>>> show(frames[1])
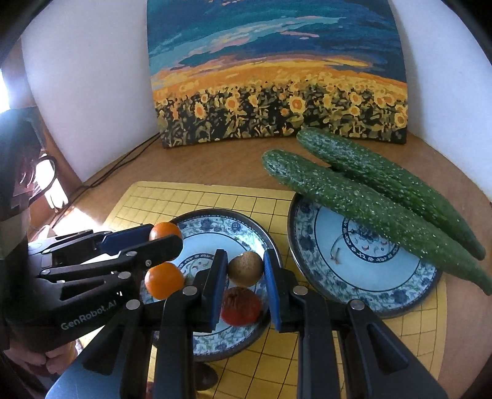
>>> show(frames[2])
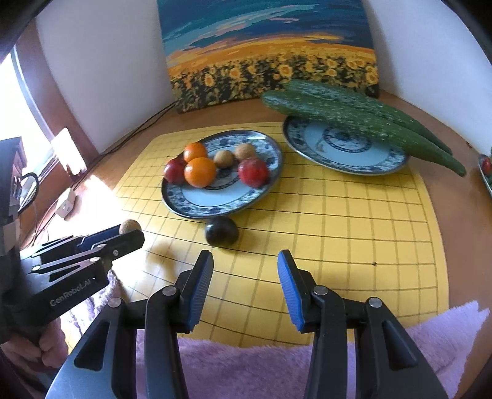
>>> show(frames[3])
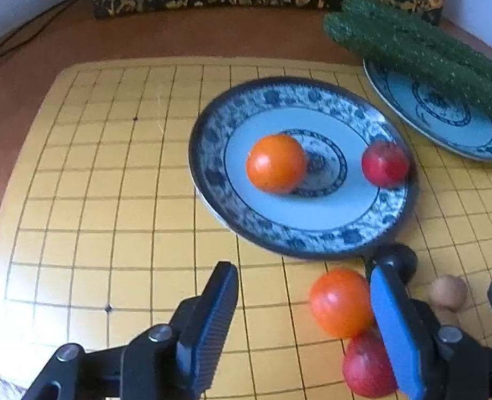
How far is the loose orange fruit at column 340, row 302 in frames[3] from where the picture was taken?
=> 135 mm
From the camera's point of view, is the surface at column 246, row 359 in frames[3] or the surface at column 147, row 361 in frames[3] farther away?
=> the surface at column 246, row 359 in frames[3]
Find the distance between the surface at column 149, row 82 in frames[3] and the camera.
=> 246 mm
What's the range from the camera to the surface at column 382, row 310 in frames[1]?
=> 99 mm
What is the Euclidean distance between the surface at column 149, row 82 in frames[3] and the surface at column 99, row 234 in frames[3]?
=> 135 mm
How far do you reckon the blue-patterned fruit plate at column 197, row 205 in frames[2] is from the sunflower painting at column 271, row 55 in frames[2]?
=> 349 mm
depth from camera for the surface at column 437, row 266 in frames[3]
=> 174 mm
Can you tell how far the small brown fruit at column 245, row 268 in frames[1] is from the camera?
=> 112 mm
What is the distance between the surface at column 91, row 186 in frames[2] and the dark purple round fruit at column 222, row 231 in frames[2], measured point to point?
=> 383 mm
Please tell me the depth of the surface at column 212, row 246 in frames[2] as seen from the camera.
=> 166 mm
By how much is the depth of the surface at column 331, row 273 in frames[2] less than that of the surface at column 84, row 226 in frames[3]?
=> 47 mm
